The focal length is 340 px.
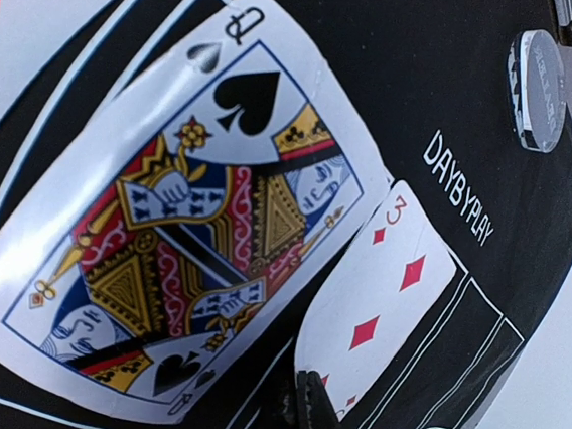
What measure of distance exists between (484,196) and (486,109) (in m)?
0.037

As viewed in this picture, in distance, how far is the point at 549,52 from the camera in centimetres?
11.7

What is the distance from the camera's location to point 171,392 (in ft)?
0.223

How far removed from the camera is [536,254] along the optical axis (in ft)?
0.602

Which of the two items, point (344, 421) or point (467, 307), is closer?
point (344, 421)

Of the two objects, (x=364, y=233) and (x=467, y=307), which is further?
(x=467, y=307)

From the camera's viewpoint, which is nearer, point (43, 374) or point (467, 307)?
point (43, 374)

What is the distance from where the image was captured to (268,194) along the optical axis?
64mm

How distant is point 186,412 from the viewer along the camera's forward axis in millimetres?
76

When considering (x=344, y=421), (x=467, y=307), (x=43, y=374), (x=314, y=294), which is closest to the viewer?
(x=43, y=374)

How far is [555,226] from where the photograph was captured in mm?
191

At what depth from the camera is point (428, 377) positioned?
0.152 meters

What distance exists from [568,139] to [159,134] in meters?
0.244

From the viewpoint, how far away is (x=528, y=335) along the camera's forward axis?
0.723 ft

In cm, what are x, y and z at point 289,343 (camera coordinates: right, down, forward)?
(0.1, 3.5, 8.9)

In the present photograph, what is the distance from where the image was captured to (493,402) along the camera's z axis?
37.9cm

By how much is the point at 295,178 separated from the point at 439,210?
6.7 cm

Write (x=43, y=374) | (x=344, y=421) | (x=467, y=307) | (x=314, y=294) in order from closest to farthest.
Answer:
(x=43, y=374) < (x=314, y=294) < (x=344, y=421) < (x=467, y=307)

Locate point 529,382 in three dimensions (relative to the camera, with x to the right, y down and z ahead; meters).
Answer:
(0.337, 0.238, 0.354)

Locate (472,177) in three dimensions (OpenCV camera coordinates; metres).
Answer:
(0.071, -0.013, 0.116)

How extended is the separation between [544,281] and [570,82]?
15.8 centimetres

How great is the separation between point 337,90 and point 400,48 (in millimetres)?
27
